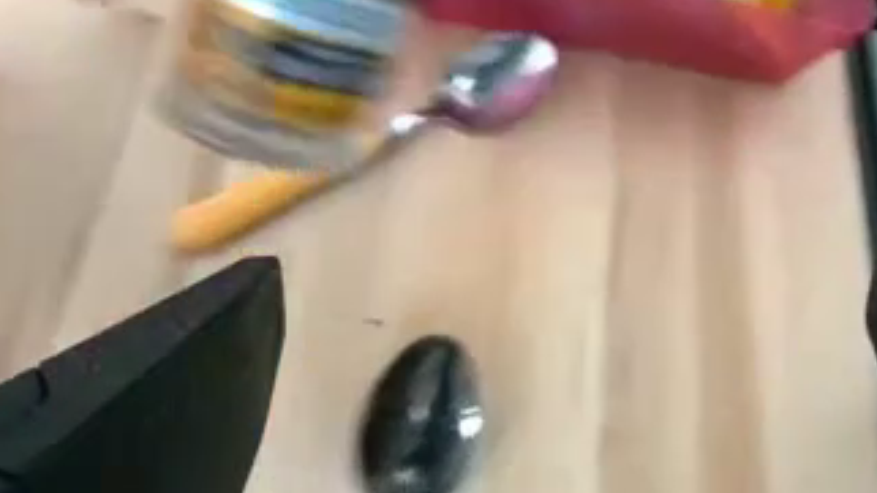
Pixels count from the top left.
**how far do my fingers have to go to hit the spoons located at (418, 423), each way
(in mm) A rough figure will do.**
left by 42, then down by 159, then forward by 178

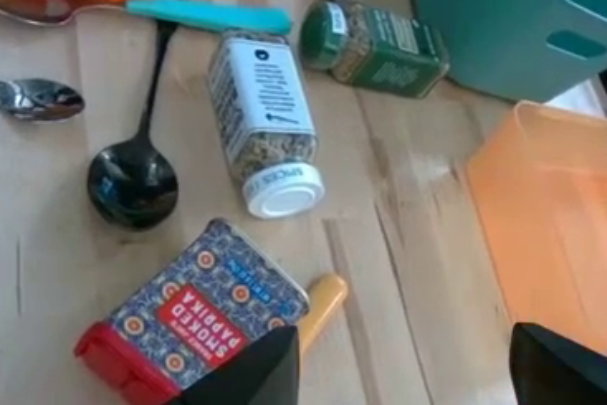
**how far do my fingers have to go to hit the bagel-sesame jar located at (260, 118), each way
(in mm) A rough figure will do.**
left by 69, then up by 26, then forward by 211

